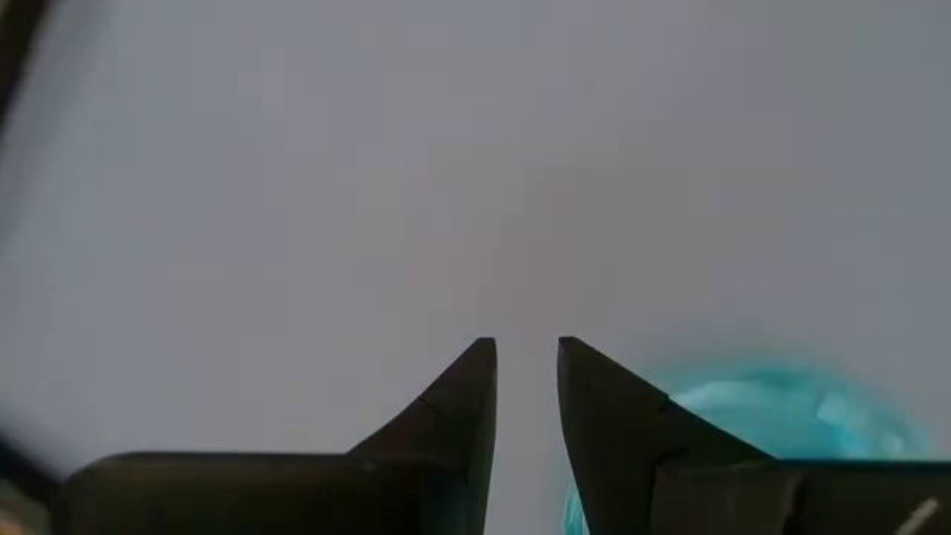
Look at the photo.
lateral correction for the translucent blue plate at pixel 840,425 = right
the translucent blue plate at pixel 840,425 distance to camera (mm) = 212
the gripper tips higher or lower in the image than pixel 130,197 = lower
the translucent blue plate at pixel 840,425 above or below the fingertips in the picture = below
